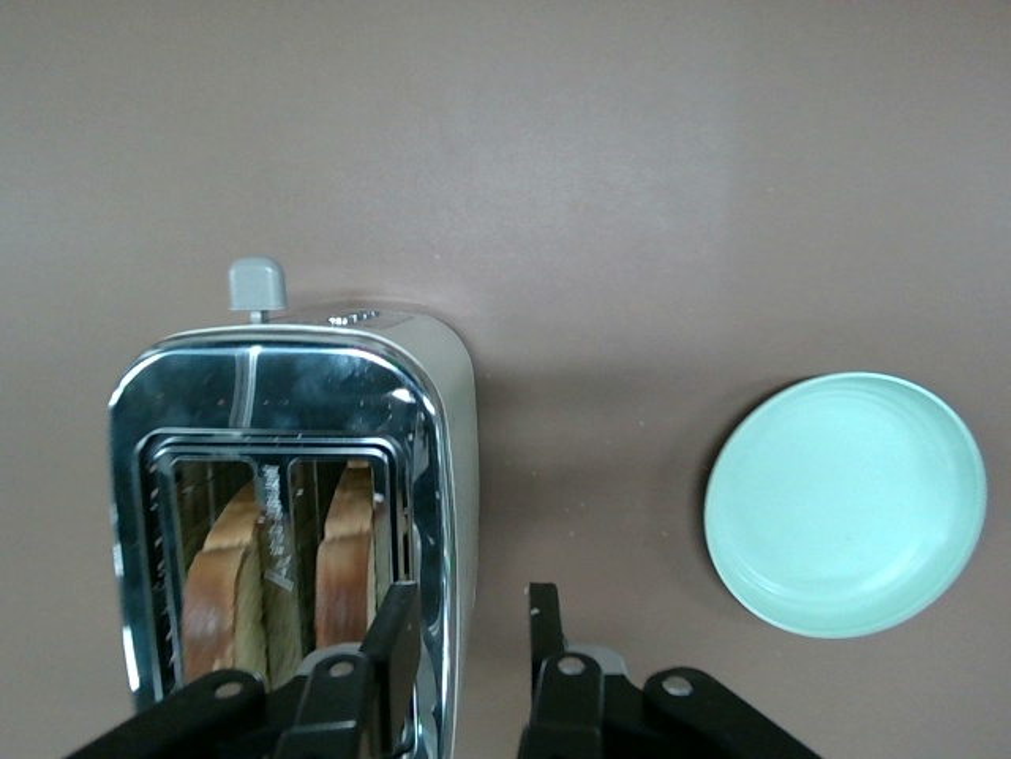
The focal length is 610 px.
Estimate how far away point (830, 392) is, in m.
0.434
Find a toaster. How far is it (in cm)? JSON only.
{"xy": [258, 415], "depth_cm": 25.9}
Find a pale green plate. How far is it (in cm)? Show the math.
Location: (847, 490)
Edges: (845, 373), (845, 636)
Size in the image = 636 − 373 = 263 px
Physical size ≈ 19.9 cm
Distance from the camera = focal length × physical size ÷ size in the image = 610 × 19.9 ÷ 263 = 46.2 cm
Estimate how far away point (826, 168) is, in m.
0.415
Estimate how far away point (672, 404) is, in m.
0.444
